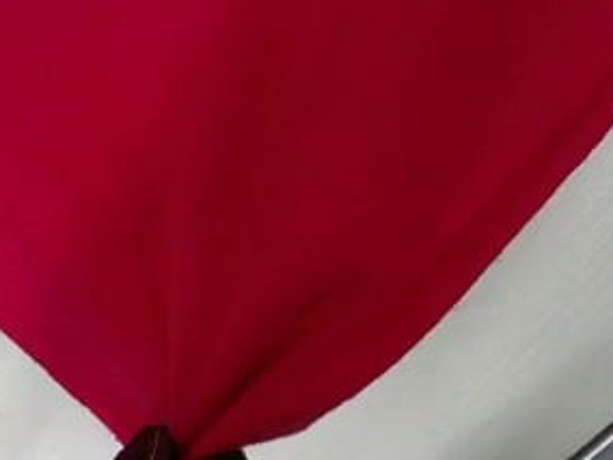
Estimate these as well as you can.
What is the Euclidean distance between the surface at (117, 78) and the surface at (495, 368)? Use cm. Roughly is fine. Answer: Around 13 centimeters.
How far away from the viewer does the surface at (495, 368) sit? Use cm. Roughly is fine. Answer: I'd say 24 centimeters.
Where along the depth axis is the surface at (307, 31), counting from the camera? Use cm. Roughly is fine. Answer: The surface at (307, 31) sits about 20 centimeters away.
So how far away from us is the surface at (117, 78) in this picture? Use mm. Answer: Approximately 203 millimeters.
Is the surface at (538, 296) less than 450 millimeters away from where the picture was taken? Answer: Yes
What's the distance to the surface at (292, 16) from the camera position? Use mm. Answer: Depth: 198 millimeters.
